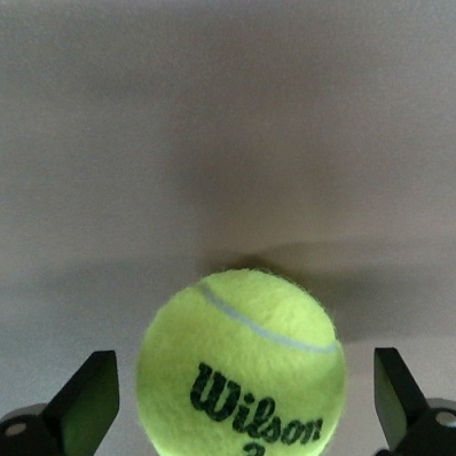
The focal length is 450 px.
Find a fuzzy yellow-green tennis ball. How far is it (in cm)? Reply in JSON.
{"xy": [243, 369], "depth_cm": 12.4}
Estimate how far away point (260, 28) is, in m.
0.13
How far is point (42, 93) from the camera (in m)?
0.14
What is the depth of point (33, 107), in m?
0.14
